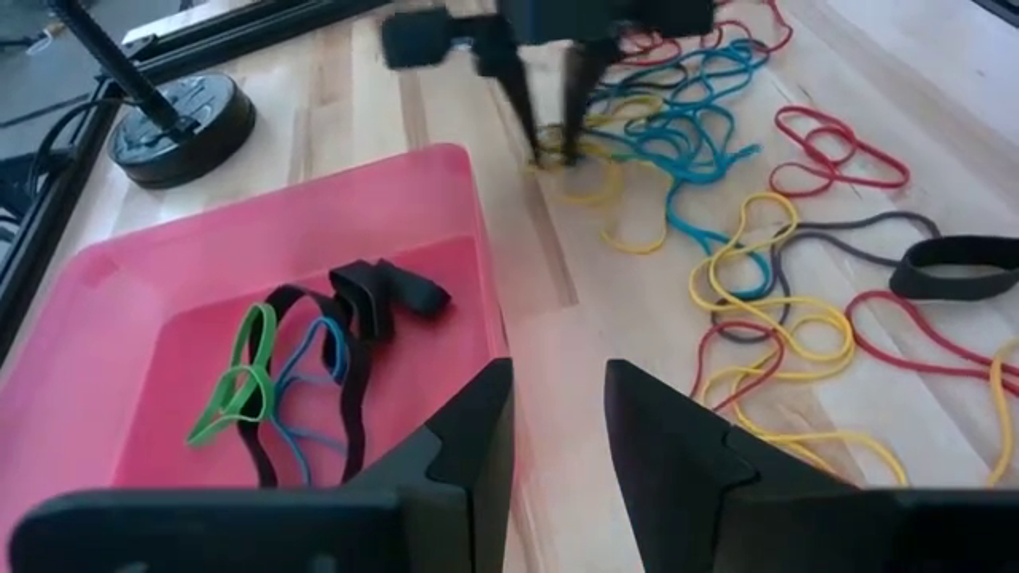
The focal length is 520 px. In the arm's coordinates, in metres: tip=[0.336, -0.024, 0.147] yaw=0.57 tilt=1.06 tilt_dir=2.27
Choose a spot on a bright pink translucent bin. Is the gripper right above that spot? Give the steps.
Bright pink translucent bin: pixel (121, 363)
Spot straight below the gripper: (616, 545)
Gap right in the picture ~ -0.288 m
Gap up in the picture ~ 0.114 m
Picture right, in the arm's axes = (cos(yaw), sin(yaw)) = (cos(0.57), sin(0.57)) = (0.842, 0.540)
Picture up, in the arm's axes = (-sin(yaw), cos(yaw)) = (-0.540, 0.842)
Move = gap right * picture right + gap up * picture up = -0.288 * (0.842, 0.540) + 0.114 * (-0.540, 0.842) = (-0.304, -0.060) m
Goal = tip + move = (0.336, -0.024) + (-0.304, -0.060) = (0.032, -0.084) m
Length of the move = sqrt((-0.304)**2 + (-0.060)**2) = 0.310 m
Lined up (within 0.02 m)? 0.310 >= 0.02, so no
